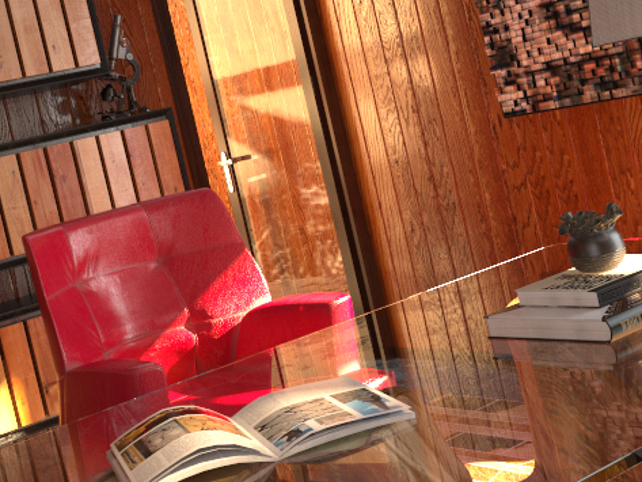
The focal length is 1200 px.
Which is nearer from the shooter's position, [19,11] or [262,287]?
[262,287]

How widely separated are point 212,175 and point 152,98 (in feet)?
4.71

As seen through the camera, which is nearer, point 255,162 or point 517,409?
point 517,409

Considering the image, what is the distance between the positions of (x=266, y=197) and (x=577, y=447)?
3.81 meters

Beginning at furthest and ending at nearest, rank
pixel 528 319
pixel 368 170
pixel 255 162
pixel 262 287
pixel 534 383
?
pixel 255 162
pixel 368 170
pixel 262 287
pixel 528 319
pixel 534 383

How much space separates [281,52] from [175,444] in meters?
3.40

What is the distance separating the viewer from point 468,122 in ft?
14.2

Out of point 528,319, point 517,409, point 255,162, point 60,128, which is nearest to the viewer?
point 517,409

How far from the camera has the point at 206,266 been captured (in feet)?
10.3

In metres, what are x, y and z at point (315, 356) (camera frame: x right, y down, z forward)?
(-0.01, 0.22, 2.34)

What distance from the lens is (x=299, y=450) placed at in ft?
5.65

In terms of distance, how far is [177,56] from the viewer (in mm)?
4442

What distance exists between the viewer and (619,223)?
390 cm

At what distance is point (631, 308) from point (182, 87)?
2.77 m

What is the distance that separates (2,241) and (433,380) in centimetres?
212

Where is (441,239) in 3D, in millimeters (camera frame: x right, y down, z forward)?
(457, -7, 4594)

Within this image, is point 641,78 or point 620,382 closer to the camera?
point 620,382

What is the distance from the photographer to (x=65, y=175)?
3.84m

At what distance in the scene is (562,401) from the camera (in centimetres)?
169

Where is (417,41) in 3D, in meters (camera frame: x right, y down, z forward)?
(0.36, -0.74, 4.42)

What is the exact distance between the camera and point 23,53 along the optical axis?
376cm

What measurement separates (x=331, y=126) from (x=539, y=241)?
1071 millimetres

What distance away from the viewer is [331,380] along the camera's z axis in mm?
2032
